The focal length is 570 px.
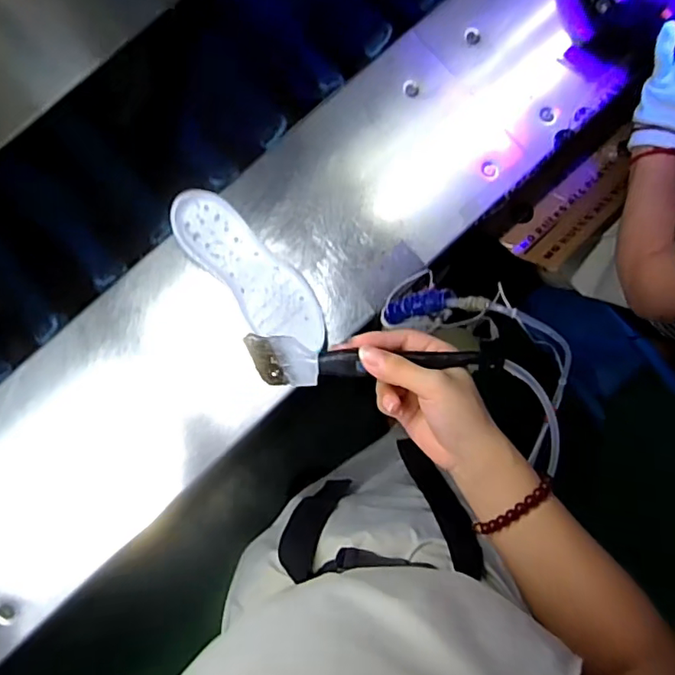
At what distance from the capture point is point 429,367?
38.9 centimetres

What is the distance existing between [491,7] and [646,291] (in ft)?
1.328

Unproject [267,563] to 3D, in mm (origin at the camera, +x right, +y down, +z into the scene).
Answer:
(-58, 190, 477)

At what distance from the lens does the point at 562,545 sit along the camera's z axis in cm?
35.9

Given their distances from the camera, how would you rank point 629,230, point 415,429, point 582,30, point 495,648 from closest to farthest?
1. point 495,648
2. point 415,429
3. point 629,230
4. point 582,30

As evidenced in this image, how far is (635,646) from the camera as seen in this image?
330 mm

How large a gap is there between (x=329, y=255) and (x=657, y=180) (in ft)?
1.328

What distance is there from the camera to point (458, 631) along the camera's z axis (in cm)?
25.8

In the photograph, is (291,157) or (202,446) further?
(202,446)

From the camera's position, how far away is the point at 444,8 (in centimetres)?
73.9

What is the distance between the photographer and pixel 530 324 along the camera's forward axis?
542 millimetres

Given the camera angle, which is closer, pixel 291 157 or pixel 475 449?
pixel 475 449

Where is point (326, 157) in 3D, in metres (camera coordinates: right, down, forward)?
(-0.012, -0.221, 0.713)

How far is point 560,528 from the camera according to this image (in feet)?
1.184

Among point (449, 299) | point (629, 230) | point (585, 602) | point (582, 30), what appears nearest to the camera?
point (585, 602)

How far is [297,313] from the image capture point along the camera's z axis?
2.220ft

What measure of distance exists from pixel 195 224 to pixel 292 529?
0.372 m

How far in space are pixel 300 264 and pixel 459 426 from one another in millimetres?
384

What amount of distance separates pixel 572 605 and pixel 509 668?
0.478ft

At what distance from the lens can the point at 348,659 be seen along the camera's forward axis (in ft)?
0.807

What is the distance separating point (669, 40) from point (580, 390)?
75.3cm

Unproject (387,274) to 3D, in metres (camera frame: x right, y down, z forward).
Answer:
(0.062, -0.077, 0.698)

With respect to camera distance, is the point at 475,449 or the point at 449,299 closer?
the point at 475,449
